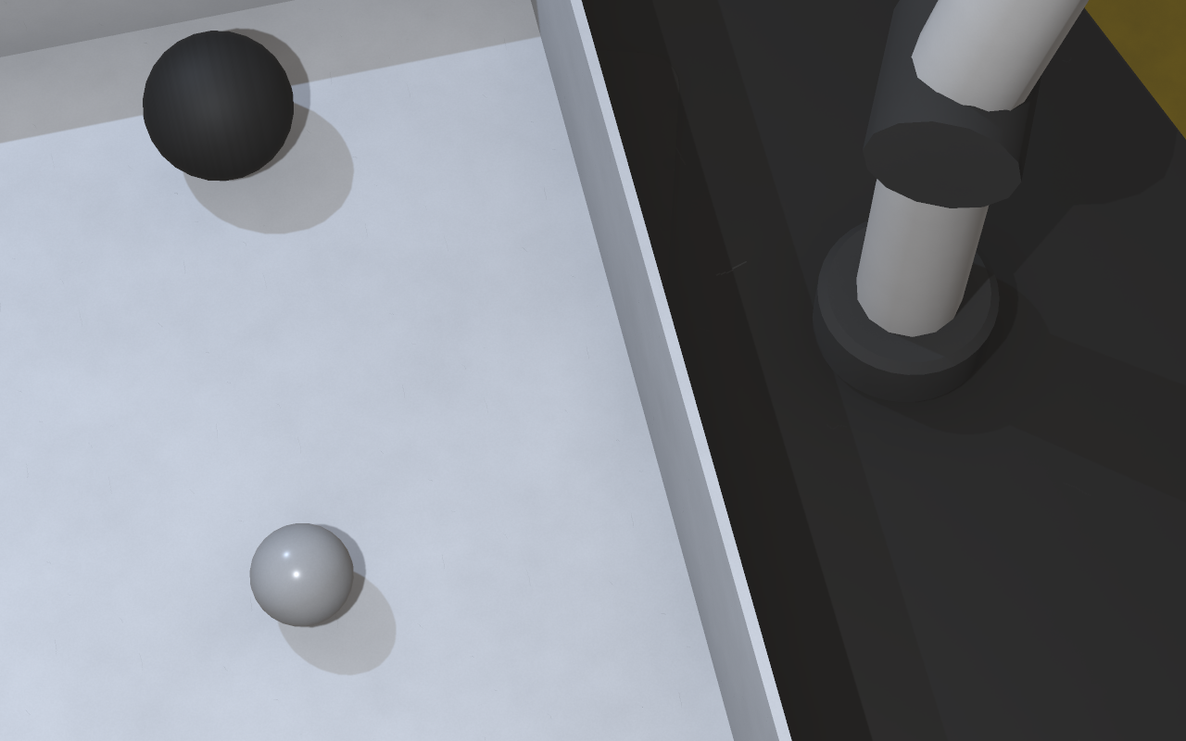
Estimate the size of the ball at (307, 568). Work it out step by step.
Actual size ≈ 4.2 cm
Endpoints: (265, 611), (338, 538)
Apparent size = √((338 − 265)² + (611 − 538)²) = 103 px
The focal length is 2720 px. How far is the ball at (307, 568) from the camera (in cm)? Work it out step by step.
Distance from the camera = focal length × actual size / apparent size = 2720 × 4.2 / 103 = 110.9 cm
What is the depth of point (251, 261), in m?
1.213
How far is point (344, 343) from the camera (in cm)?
119.6
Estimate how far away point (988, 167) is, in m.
1.011
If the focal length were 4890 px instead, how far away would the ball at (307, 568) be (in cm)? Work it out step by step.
Distance from the camera = focal length × actual size / apparent size = 4890 × 4.2 / 103 = 199.4 cm
